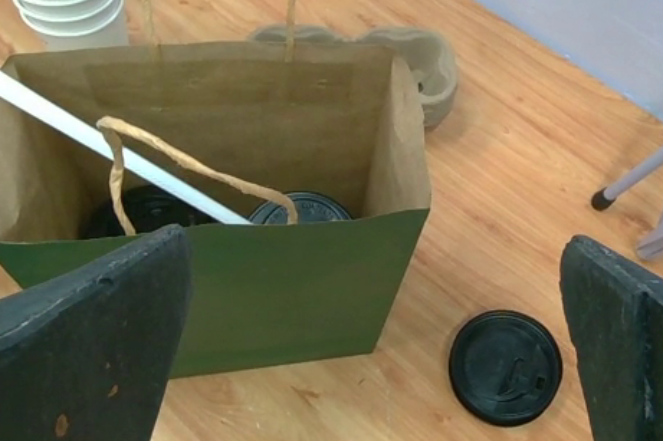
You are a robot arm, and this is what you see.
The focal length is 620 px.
Let's figure out how wide the black lid @ (505, 362) is. [inches] Number only.
3.6
Which is the far one, the green paper bag @ (292, 112) or the black lid @ (505, 362)?
black lid
